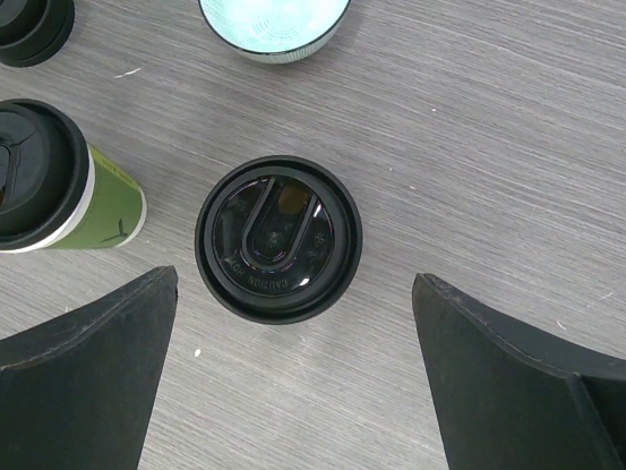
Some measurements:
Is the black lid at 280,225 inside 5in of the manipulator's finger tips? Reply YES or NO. YES
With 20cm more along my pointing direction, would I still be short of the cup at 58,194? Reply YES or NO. NO
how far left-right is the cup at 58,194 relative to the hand Should be 13.0cm left.
